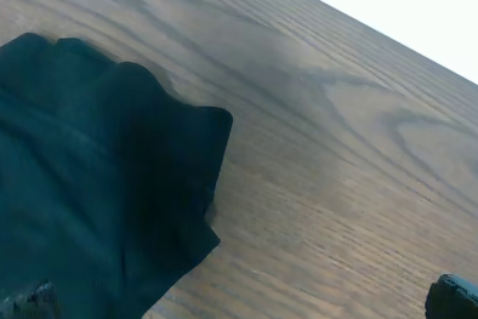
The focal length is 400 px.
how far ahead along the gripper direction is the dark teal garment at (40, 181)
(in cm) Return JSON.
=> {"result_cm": 13.7}
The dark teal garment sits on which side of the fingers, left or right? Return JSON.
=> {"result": "left"}
